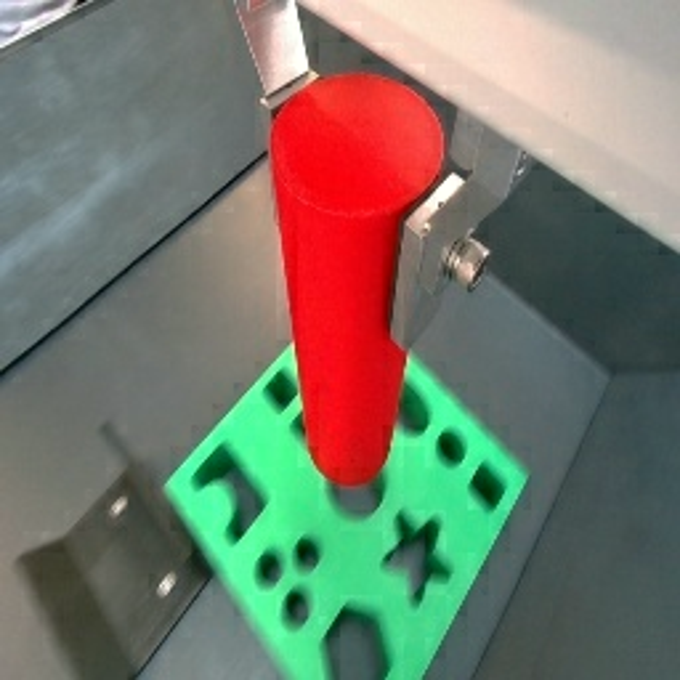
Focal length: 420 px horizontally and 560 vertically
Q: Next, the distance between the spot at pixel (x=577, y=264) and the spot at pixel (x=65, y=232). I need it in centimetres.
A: 57.7 cm
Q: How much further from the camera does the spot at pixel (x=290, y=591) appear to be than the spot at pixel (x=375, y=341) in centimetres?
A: 18.8 cm
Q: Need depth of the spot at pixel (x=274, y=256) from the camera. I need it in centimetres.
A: 53.2 cm
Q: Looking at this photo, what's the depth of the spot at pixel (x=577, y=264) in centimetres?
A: 44.4 cm
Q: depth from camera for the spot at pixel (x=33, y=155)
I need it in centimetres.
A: 46.1 cm
